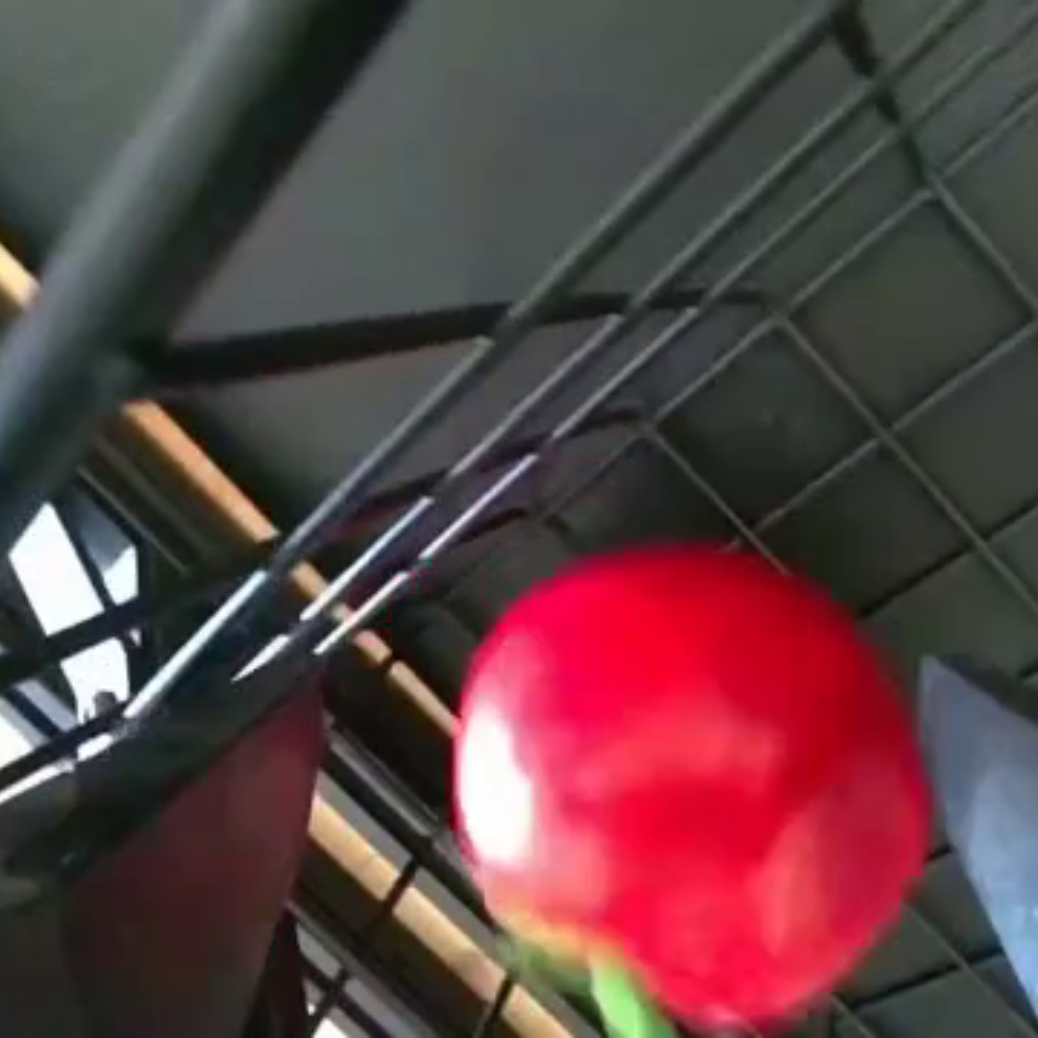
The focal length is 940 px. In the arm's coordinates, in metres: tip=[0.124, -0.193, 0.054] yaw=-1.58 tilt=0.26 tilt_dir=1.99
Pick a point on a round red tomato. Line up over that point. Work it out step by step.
Round red tomato: at (690, 779)
Spot straight below the gripper: (654, 581)
Offset right in the image ≈ 0.008 m
Offset up in the image ≈ -0.019 m
Image right, in the arm's axes = (cos(yaw), sin(yaw)) = (cos(-1.58), sin(-1.58)) = (-0.009, -1.000)
Image up, in the arm's axes = (-sin(yaw), cos(yaw)) = (1.000, -0.009)
Move = offset right × image right + offset up × image up = 0.008 × (-0.009, -1.000) + (-0.019) × (1.000, -0.009) = (-0.019, -0.008) m
New position = tip + move = (0.124, -0.193) + (-0.019, -0.008) = (0.105, -0.201) m
Distance to move = √((-0.019)² + (-0.008)²) = 0.021 m
Lined up before the move (within 0.02 m)? 0.021 ≥ 0.02, so no
